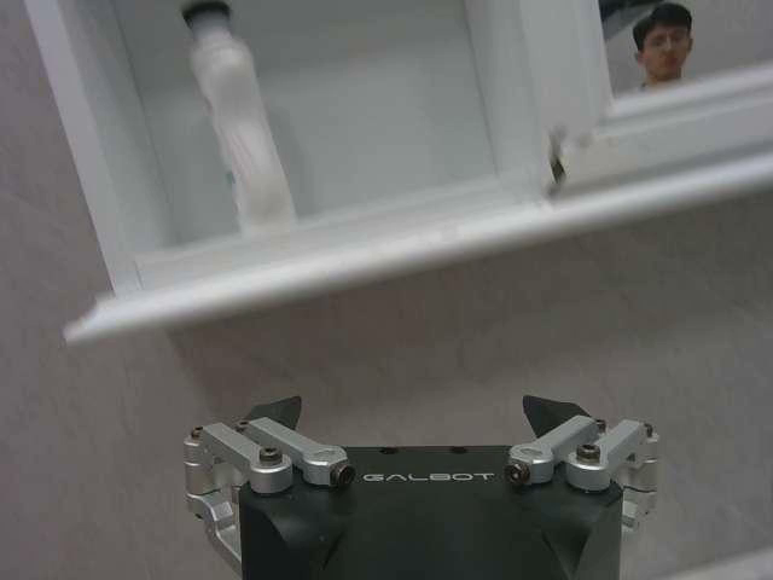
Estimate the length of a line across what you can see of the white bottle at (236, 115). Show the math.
Physical size ≈ 3.5 cm
Edges: (213, 122), (263, 107)
Size in pixels = sqrt((263 - 213)^2 + (122 - 107)^2) = 52 px
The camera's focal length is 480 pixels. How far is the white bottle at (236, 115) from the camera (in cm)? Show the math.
Distance from the camera = focal length * physical size / size in pixels = 480 * 3.5 / 52 = 32.3 cm
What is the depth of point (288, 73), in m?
0.380
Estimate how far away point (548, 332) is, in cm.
41.6
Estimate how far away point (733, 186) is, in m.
0.304
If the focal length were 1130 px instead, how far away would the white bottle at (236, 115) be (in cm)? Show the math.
Distance from the camera = focal length * physical size / size in pixels = 1130 * 3.5 / 52 = 76.1 cm
